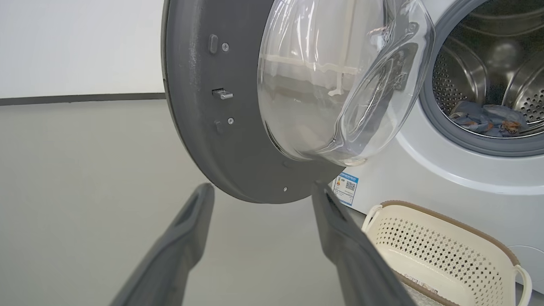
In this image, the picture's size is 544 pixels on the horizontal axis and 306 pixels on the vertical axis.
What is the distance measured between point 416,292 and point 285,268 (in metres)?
0.282

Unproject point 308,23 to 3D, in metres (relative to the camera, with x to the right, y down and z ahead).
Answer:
(0.035, -0.123, 0.229)

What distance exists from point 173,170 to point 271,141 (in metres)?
0.718

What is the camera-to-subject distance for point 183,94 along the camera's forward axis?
0.220 metres

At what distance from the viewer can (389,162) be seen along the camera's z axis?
1.959ft

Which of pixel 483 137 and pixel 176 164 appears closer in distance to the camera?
pixel 483 137

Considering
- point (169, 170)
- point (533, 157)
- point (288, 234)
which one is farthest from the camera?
point (169, 170)

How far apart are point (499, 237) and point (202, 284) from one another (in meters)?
0.655

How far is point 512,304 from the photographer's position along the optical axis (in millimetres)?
402

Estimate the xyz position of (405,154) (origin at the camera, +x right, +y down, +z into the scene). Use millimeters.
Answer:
(304, 3, 563)

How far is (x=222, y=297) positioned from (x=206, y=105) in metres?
0.469

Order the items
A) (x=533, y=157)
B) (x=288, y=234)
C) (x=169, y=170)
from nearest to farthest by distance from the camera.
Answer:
(x=533, y=157) < (x=288, y=234) < (x=169, y=170)

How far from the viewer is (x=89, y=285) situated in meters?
0.529

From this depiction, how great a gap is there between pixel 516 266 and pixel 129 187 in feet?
3.302

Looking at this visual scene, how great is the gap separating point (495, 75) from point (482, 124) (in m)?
0.174

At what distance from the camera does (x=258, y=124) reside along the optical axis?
10.60 inches

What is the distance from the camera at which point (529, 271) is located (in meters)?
0.510

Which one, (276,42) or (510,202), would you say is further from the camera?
(510,202)

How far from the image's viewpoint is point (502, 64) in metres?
0.621

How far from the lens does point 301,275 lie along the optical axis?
0.575 m

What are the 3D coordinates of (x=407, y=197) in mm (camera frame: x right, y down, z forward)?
(334, 111, 611)

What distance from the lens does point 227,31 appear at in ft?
0.699

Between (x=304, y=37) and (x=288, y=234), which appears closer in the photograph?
(x=304, y=37)
